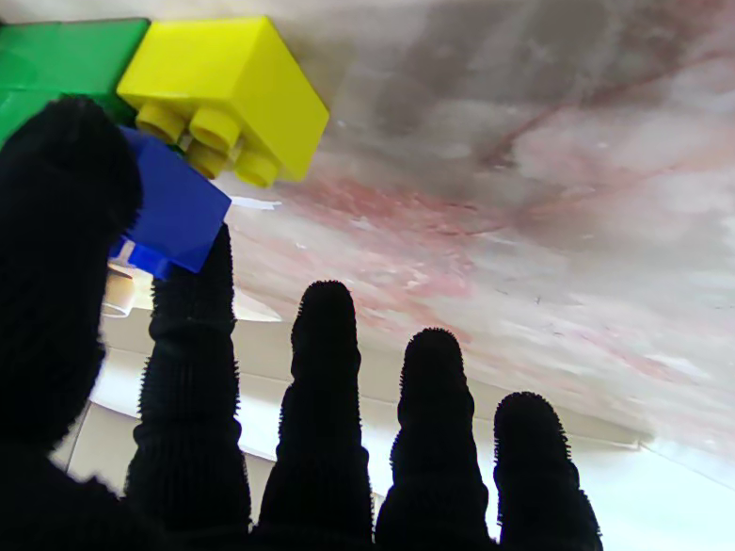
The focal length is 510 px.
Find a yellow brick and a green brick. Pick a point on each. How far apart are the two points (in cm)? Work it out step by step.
Yellow brick: at (213, 78), depth ≈ 10.1 cm
Green brick: at (45, 57), depth ≈ 12.8 cm
Gap in the image plane ≈ 4.9 cm
Depth gap = 12.8 − 10.1 = 2.7 cm
Total distance = √(gap in the image plane² + depth gap²) = √(4.9² + 2.7²) = 5.6 cm
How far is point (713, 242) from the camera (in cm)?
12.6
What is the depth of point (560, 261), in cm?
16.5
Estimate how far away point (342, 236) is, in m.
0.219
